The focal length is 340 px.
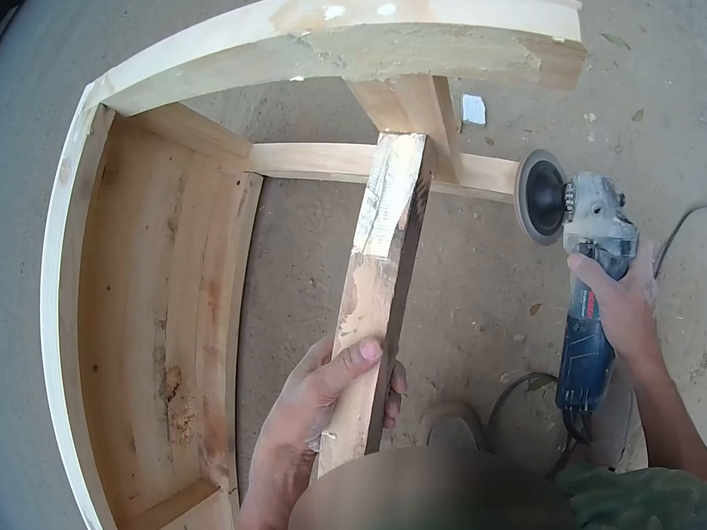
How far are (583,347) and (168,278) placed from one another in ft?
1.743

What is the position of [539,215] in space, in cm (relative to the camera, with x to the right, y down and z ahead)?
(19.5, -5.6, 32.1)

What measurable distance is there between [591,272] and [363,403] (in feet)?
0.753

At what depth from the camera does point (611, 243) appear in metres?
0.241

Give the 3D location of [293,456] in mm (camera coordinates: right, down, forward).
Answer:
(-57, 155, 249)

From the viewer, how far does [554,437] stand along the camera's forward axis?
0.450 m

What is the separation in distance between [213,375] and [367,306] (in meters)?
0.369

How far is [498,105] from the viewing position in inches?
18.86

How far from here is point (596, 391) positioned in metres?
0.269

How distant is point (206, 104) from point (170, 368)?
1.510 ft

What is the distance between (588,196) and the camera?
262 mm

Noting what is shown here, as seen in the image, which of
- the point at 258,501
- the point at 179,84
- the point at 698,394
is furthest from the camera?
the point at 698,394

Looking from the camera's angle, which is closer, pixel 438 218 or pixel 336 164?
pixel 336 164

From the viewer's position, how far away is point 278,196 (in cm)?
52.0

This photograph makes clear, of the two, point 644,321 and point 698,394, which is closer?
point 644,321

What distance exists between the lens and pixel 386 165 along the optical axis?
0.248m

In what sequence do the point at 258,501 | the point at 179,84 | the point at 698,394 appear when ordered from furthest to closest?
the point at 698,394, the point at 258,501, the point at 179,84

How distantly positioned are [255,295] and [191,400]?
0.217 meters

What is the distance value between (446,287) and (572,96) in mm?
423

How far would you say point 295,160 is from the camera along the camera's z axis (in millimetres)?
436

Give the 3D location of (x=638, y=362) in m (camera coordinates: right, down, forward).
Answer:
(0.250, 0.086, 0.215)

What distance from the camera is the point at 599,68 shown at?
0.479m
